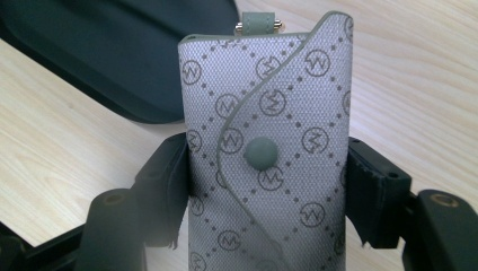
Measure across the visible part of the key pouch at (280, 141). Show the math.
Physical size ≈ 5.3 cm
Endpoints: (187, 141), (347, 141)
Apparent size = 347 - 187 = 160 px
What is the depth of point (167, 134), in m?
0.24
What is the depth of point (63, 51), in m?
0.25
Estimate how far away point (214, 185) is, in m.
0.08
